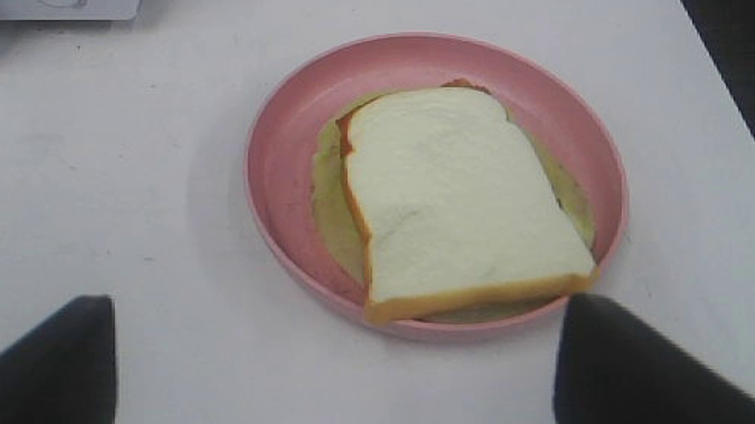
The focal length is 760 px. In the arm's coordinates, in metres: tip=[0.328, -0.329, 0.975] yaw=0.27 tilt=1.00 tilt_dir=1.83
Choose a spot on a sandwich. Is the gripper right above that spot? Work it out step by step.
Sandwich: pixel (455, 198)
Where the gripper would land: below the image
Offset right in the image ≈ 0.068 m
Offset up in the image ≈ 0.160 m
Image right, in the arm's axes = (cos(yaw), sin(yaw)) = (cos(0.27), sin(0.27)) = (0.964, 0.267)
Image up, in the arm's axes = (-sin(yaw), cos(yaw)) = (-0.267, 0.964)
Move = offset right × image right + offset up × image up = 0.068 × (0.964, 0.267) + 0.160 × (-0.267, 0.964) = (0.023, 0.172) m
Target = tip + move = (0.328, -0.329) + (0.023, 0.172) = (0.351, -0.157) m
Length of the move = √(0.023² + 0.172²) = 0.174 m
Lined up (within 0.02 m)? 0.174 ≥ 0.02, so no
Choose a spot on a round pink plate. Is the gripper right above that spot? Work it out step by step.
Round pink plate: pixel (281, 152)
Where the gripper would land: below the image
Offset right in the image ≈ -0.022 m
Offset up in the image ≈ 0.221 m
Image right, in the arm's axes = (cos(yaw), sin(yaw)) = (cos(0.27), sin(0.27)) = (0.964, 0.267)
Image up, in the arm's axes = (-sin(yaw), cos(yaw)) = (-0.267, 0.964)
Move = offset right × image right + offset up × image up = -0.022 × (0.964, 0.267) + 0.221 × (-0.267, 0.964) = (-0.080, 0.207) m
Target = tip + move = (0.328, -0.329) + (-0.080, 0.207) = (0.248, -0.122) m
Length of the move = √((-0.080)² + 0.207²) = 0.222 m
Lined up (within 0.02 m)? 0.222 ≥ 0.02, so no
